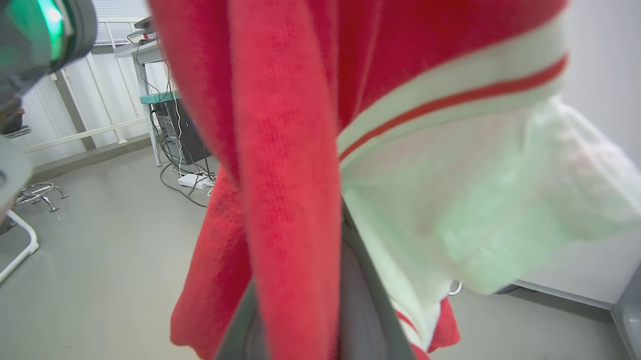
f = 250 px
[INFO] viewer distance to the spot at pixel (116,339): 62.4cm
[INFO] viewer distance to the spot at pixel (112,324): 66.6cm
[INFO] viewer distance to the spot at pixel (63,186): 165.0cm
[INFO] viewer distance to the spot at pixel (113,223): 115.6cm
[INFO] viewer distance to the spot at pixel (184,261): 87.4cm
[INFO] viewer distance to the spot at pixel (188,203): 124.4cm
